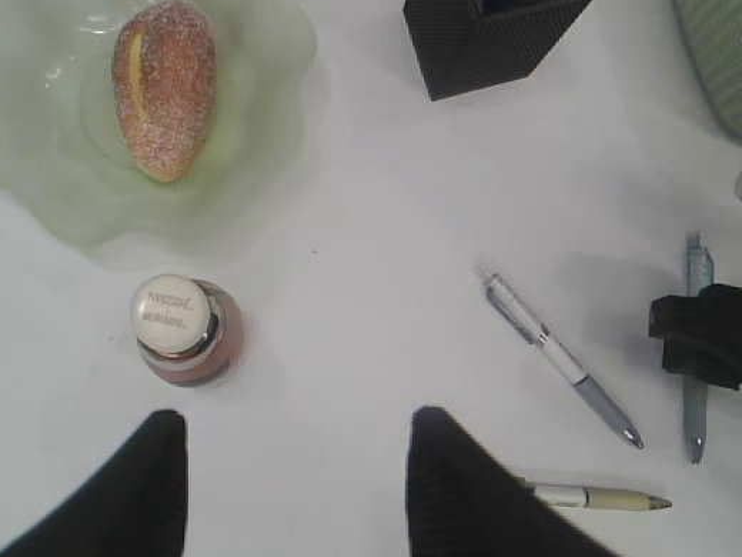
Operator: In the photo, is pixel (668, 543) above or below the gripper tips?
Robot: below
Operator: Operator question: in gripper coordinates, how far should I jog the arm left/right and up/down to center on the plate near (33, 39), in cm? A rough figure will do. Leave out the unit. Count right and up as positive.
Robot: (-17, 5)
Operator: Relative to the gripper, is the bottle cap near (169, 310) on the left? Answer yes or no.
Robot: yes
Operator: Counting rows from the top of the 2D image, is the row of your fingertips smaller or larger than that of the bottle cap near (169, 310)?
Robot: larger
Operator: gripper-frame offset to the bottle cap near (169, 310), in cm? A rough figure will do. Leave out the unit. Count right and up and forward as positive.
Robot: (-5, -4, 16)
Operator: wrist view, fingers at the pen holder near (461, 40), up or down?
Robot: up
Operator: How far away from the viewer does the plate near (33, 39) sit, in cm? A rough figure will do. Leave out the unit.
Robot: 46
